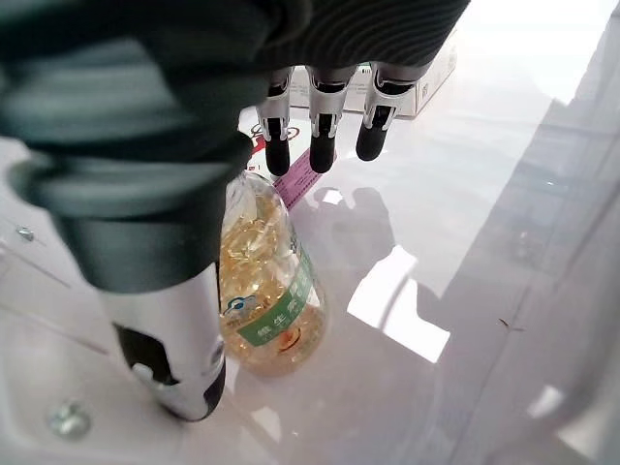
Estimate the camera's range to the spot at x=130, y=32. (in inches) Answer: approx. 1.4 inches
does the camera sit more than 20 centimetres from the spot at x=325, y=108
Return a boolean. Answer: false
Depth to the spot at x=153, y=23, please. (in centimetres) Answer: approx. 3.7 centimetres
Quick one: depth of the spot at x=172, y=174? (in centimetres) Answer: approx. 5.0 centimetres
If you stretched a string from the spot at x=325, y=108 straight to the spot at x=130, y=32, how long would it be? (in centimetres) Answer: approx. 9.4 centimetres
